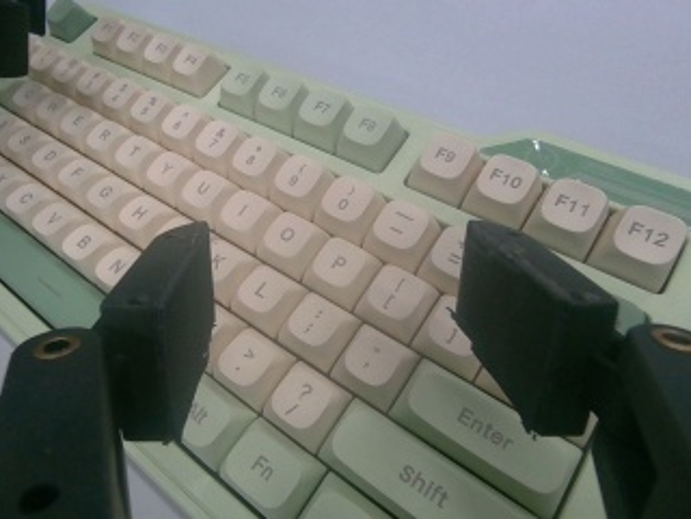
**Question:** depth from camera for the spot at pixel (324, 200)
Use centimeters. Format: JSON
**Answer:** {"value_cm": 14.6}

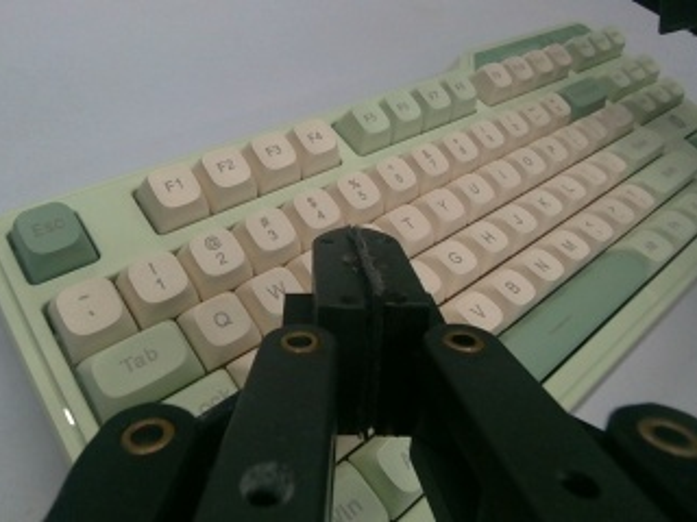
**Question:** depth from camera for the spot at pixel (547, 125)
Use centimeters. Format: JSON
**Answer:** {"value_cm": 22.9}

